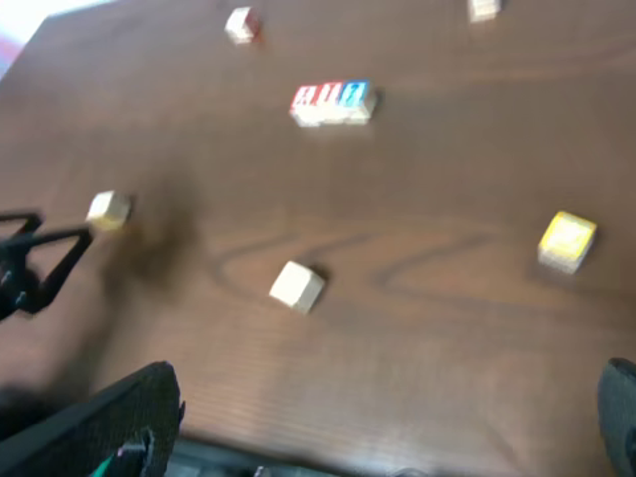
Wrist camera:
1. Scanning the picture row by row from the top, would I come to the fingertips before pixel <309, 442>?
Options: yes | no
yes
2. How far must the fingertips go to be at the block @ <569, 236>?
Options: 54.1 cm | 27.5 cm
27.5 cm
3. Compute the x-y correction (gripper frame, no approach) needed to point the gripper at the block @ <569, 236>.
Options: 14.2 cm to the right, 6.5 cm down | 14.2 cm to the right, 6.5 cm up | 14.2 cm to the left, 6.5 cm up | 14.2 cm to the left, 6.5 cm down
14.2 cm to the right, 6.5 cm down
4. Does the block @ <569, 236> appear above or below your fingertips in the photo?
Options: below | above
above
